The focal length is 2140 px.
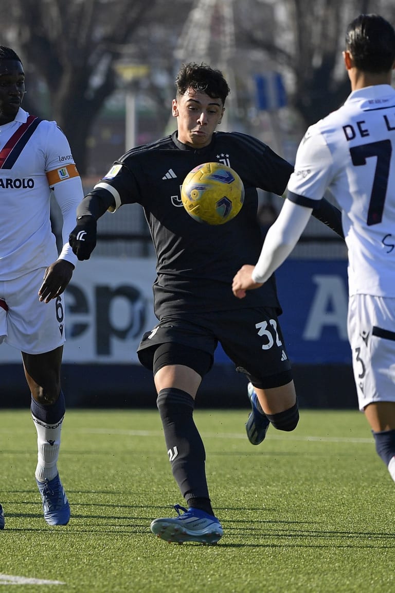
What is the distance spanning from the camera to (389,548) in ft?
32.8

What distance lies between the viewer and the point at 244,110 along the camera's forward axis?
72562 mm

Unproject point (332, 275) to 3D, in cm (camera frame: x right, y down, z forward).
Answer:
(181, -29, 2864)

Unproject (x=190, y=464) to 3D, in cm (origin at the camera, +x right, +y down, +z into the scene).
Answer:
(-4, 80, 1020)

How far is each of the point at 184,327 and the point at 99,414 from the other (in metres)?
17.3

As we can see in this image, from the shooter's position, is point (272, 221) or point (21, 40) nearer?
point (272, 221)

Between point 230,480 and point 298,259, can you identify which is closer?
point 230,480

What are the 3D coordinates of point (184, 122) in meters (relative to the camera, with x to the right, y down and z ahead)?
(-0.07, -0.90, 11.06)

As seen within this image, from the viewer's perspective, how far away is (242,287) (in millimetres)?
9023

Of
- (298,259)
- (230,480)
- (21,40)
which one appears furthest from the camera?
(21,40)

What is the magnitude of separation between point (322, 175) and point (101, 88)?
5722 cm

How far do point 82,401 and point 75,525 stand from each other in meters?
18.1

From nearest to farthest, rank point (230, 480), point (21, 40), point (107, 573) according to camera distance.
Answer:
point (107, 573) < point (230, 480) < point (21, 40)

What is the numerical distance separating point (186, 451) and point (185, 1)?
59.0 m

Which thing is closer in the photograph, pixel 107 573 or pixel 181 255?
pixel 107 573

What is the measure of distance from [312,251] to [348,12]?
3689 cm

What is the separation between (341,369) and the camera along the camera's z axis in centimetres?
2919

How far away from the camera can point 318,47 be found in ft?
216

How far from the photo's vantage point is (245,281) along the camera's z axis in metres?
9.00

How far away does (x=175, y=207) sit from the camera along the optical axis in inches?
433

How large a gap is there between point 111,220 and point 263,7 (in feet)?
128

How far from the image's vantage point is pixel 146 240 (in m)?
29.8

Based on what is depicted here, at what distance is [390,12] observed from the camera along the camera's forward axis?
67.7 m
